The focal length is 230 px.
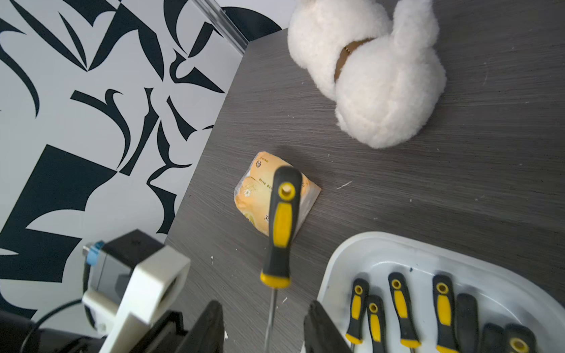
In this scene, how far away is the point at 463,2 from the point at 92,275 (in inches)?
18.89

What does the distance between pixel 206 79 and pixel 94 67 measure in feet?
0.886

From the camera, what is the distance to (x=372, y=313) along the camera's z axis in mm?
236

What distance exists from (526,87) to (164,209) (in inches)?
28.20

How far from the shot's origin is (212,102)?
68.8 centimetres

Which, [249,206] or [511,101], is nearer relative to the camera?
[511,101]

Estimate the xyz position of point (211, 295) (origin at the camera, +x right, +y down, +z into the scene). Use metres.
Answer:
(-0.136, 0.210, 0.414)

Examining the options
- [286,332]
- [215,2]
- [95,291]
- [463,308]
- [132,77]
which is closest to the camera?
[95,291]

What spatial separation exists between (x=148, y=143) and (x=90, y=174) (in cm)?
14.2

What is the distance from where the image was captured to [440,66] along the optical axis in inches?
10.06

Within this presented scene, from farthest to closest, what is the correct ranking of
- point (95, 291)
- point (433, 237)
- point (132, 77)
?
point (132, 77) → point (433, 237) → point (95, 291)

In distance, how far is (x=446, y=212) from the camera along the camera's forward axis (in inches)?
9.77

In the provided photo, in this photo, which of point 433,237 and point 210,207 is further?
point 210,207

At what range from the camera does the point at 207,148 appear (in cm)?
61.7

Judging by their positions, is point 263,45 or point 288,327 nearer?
point 288,327

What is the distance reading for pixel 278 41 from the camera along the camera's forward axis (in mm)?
584

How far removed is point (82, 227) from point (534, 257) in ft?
2.410

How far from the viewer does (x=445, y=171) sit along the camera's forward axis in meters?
0.261

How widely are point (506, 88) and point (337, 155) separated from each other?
0.618ft

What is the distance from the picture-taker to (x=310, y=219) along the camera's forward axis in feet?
1.117

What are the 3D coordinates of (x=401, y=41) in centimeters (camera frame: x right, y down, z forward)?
(11.0, -11.7, 22.2)

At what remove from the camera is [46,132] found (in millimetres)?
428

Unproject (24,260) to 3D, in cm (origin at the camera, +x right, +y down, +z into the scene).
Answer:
(-53.3, 16.3, 42.5)
